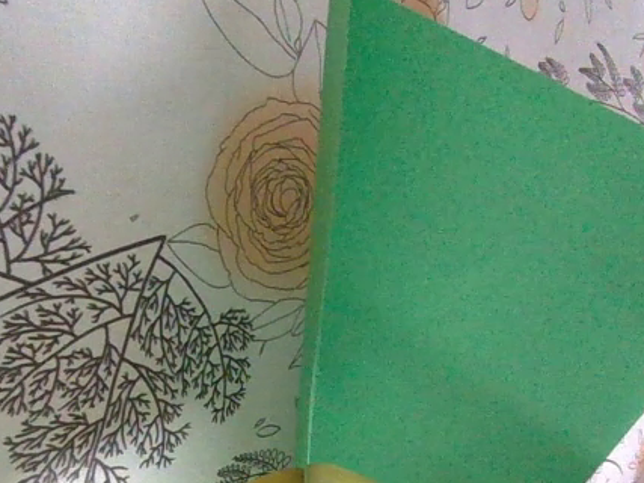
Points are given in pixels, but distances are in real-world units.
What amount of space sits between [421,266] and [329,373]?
2.9cm

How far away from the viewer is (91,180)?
0.093 metres

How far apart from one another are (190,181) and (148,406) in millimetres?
42

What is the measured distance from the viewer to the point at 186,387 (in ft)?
0.359

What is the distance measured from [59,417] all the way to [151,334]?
0.067 ft

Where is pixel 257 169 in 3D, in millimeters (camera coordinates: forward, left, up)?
(114, 13, 14)

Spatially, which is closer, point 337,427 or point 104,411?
point 104,411

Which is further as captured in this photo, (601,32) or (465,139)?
(601,32)

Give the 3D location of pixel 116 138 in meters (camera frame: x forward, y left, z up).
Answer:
(0.095, 0.033, 0.017)

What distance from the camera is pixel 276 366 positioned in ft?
0.407

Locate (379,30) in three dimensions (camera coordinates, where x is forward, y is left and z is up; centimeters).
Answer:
(11.2, -1.1, 3.9)

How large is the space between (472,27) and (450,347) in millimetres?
83

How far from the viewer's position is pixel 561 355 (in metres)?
0.122

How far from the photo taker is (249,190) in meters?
0.114

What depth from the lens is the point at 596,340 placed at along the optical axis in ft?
0.397

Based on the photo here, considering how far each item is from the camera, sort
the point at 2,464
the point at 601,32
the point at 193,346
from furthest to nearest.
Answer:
the point at 601,32
the point at 193,346
the point at 2,464

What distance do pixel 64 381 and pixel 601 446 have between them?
0.111m

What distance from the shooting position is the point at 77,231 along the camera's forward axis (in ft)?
0.303

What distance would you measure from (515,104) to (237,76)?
5.2cm

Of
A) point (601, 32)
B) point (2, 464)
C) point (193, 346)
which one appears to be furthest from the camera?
point (601, 32)

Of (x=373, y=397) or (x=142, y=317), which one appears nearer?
(x=142, y=317)

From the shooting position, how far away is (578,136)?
115 millimetres

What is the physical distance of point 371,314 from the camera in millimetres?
119
